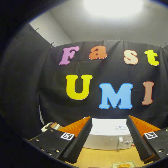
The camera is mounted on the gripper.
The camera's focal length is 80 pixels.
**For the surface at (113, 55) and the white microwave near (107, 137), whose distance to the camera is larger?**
The surface at (113, 55)

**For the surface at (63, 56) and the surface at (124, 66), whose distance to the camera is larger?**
The surface at (63, 56)

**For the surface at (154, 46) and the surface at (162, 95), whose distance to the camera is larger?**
The surface at (154, 46)

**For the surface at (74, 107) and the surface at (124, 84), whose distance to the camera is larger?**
The surface at (74, 107)

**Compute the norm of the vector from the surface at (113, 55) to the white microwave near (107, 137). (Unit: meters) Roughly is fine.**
~0.91m

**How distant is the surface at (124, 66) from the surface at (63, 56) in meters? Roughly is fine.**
~0.79m

